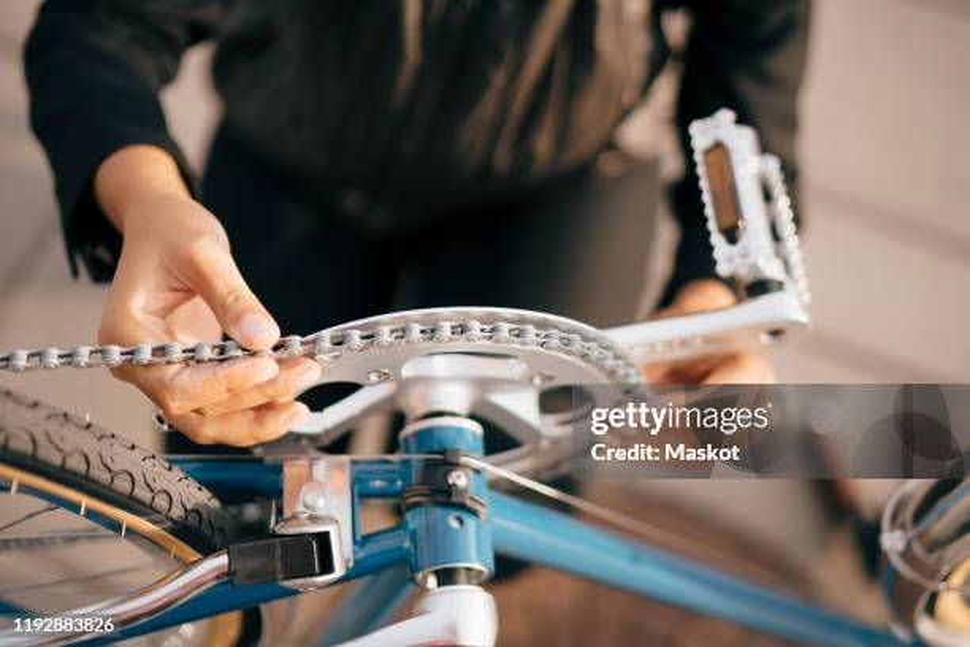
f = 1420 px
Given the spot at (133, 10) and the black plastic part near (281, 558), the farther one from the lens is the spot at (133, 10).
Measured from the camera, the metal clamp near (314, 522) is 0.589 m away.
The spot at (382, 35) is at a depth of 0.791 m.
